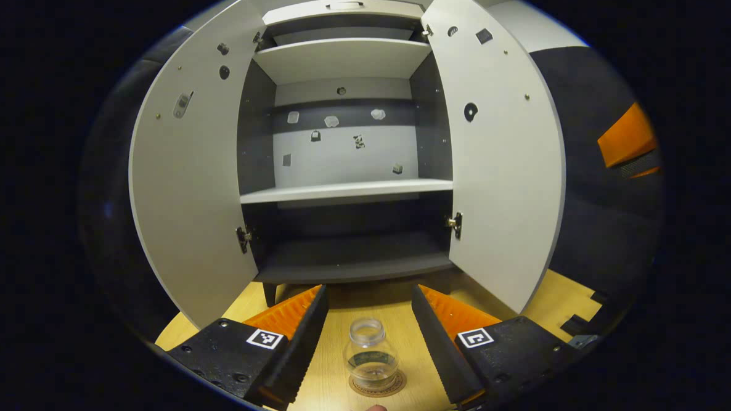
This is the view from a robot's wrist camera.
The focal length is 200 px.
Looking at this photo, what's the depth of the spot at (294, 246)? -> Roughly 53.5 cm.
Estimate the camera's range to the spot at (339, 84). -> Roughly 57.2 cm.
Depth comparison between the spot at (504, 233) and the spot at (286, 151): which is farther? -> The spot at (286, 151).
Quick one: depth of the spot at (325, 63)? -> Roughly 45.9 cm.
